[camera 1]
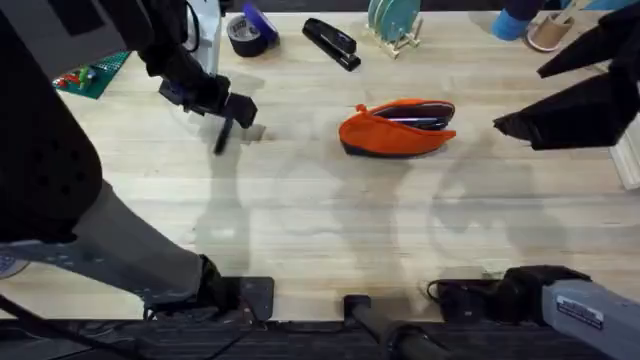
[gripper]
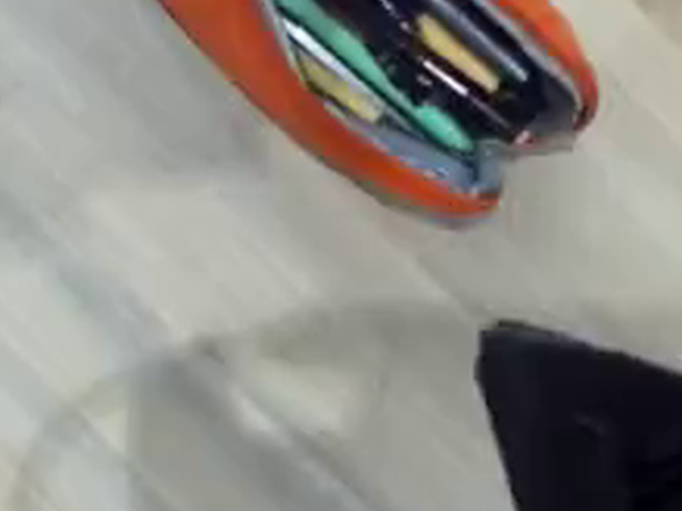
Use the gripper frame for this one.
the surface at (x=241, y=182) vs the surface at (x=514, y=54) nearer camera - the surface at (x=514, y=54)
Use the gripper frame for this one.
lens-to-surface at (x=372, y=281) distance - 0.476 m
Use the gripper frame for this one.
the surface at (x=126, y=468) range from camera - 0.471 m
